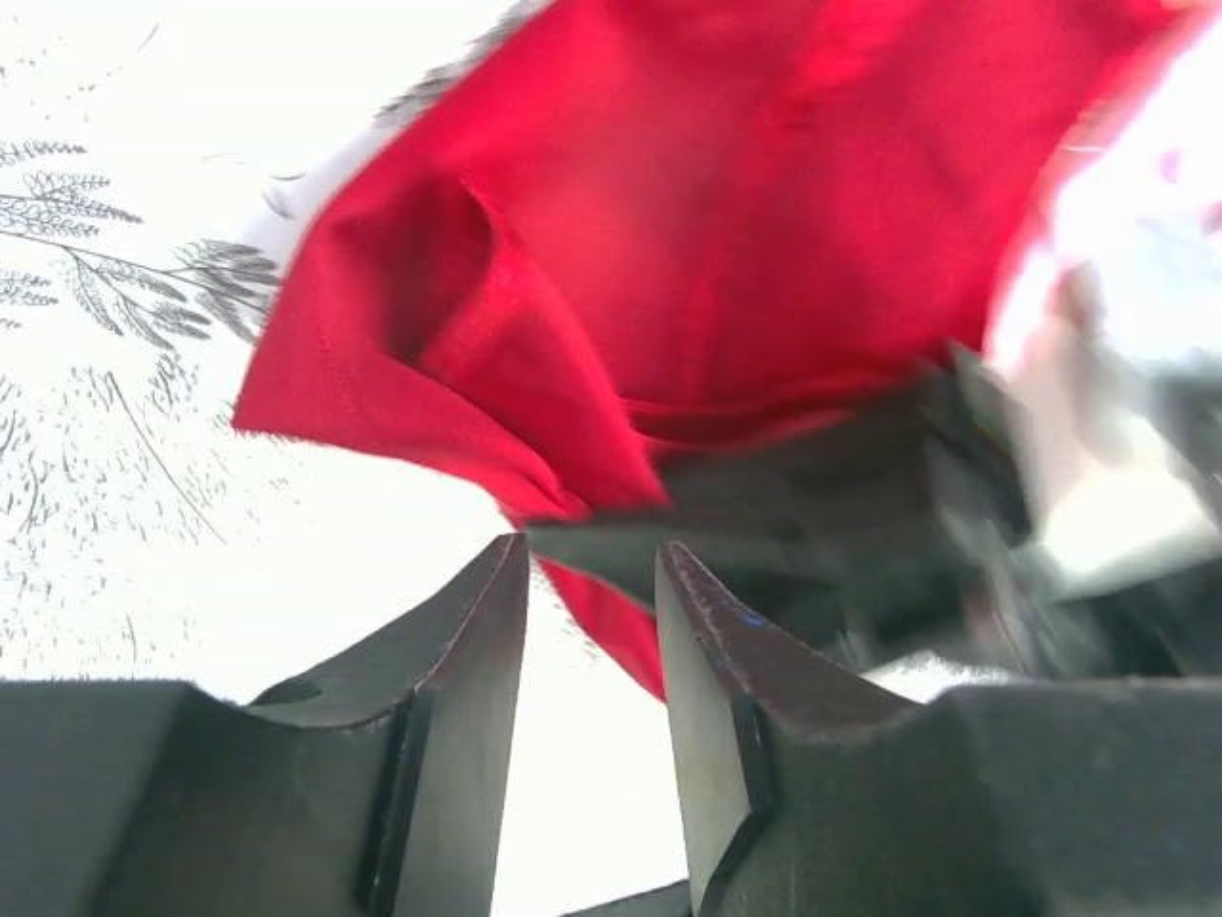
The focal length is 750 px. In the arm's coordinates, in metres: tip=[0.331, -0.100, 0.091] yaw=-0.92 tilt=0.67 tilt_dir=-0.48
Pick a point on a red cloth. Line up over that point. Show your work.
Red cloth: pixel (690, 224)
Spot straight below the gripper: (444, 416)
Offset right in the picture ≈ 0.079 m
Offset up in the picture ≈ 0.036 m
Picture right, in the arm's axes = (cos(yaw), sin(yaw)) = (cos(-0.92), sin(-0.92)) = (0.606, -0.796)
Picture up, in the arm's axes = (-sin(yaw), cos(yaw)) = (0.796, 0.606)
Move = offset right * picture right + offset up * picture up = 0.079 * (0.606, -0.796) + 0.036 * (0.796, 0.606) = (0.077, -0.041) m
Target = tip + move = (0.331, -0.100) + (0.077, -0.041) = (0.408, -0.141) m
Distance to move = sqrt(0.077^2 + (-0.041)^2) = 0.087 m
Lined up before moving (within 0.02 m)? 0.087 >= 0.02, so no
